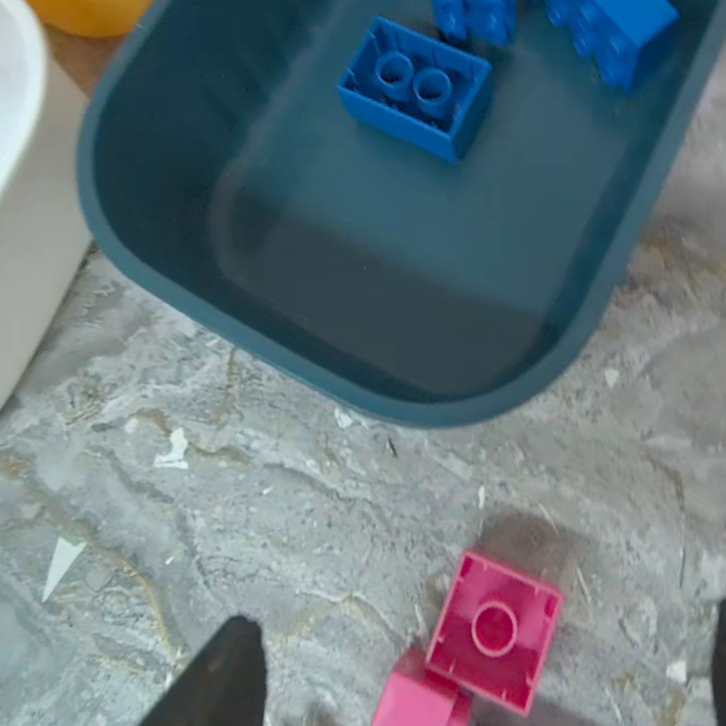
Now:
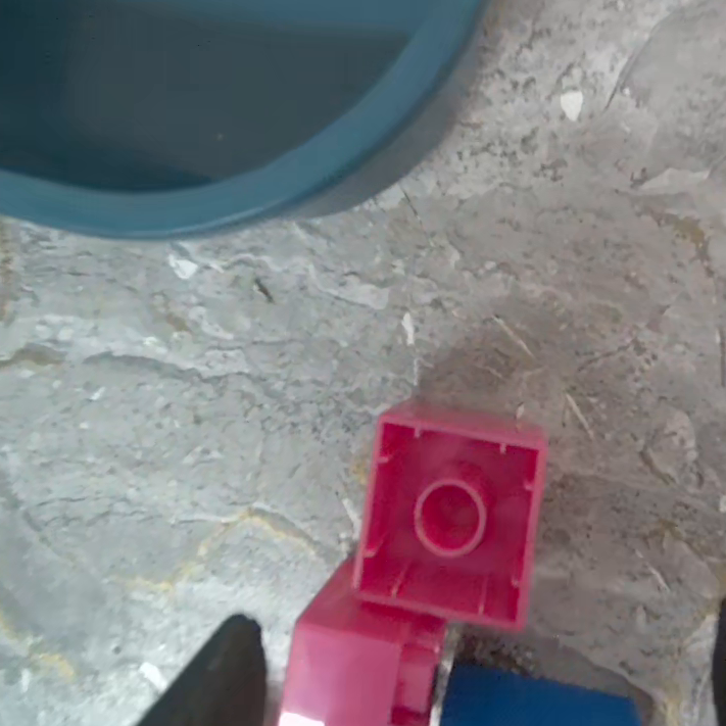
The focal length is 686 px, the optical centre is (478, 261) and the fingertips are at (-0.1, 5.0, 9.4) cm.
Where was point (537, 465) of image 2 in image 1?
[555, 607]
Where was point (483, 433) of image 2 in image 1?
[524, 577]
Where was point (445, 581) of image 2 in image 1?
[483, 671]
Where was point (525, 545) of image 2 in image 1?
[538, 660]
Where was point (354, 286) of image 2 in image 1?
[452, 460]
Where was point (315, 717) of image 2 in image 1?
out of view
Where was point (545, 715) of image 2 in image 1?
out of view
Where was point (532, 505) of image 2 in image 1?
[547, 634]
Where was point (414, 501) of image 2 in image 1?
[473, 612]
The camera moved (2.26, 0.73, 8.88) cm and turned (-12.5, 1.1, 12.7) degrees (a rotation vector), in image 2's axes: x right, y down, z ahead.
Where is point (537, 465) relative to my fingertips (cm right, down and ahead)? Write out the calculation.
Match in image 1: (555, 607)
Lens distortion: small, but non-square pixels can throw off triangulation
Estimated depth ≈ 12.3 cm
Right of the camera ≈ 1.1 cm
Down from the camera ≈ 3.4 cm
From the fingertips = (right, down, depth) - fingertips = (1.1, 3.4, 12.3) - (-0.1, 5.0, 9.4) = (1.2, -1.6, 2.9) cm
Is that point where the fingertips would close? no
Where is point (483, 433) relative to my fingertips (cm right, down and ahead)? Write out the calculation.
Match in image 1: (524, 577)
Lens distortion: small
Without the rotation = (524, 577) rotated by (12.5, -1.1, -12.7) degrees = (556, 396)
Disparity in x = 556 - 483 = 73 px
Pixels from centre = 556 - 478 = 78 px
Depth = (focal length · move right - pixels from centre · move ahead) / disparity = (686 · 2.26 - 78 · 8.88) / 73 = (1550.36 - 692.64) / 73 = 857.72 / 73 = 11.7 cm
Right of the camera = (x - centre x) · depth / focal length = (483 - 478) · 11.7 / 686 = 0.1 cm
Down from the camera = (y - centre y) · depth / focal length = (433 - 261) · 11.7 / 686 = 2.9 cm
From the fingertips = (right, down, depth) - fingertips = (0.1, 2.9, 11.7) - (-0.1, 5.0, 9.4) = (0.2, -2.1, 2.3) cm
Is that point where the fingertips would close? no
